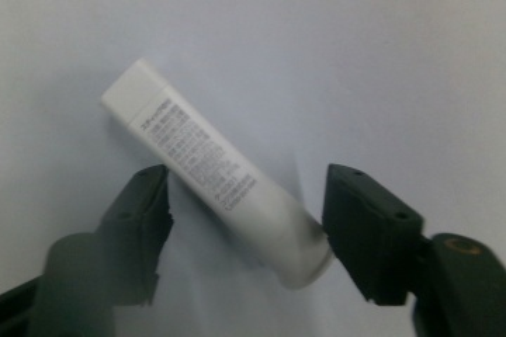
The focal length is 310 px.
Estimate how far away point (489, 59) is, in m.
0.13
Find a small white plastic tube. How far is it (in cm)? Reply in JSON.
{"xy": [267, 219], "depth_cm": 9.8}
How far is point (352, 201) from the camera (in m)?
0.08
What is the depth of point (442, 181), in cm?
13.4
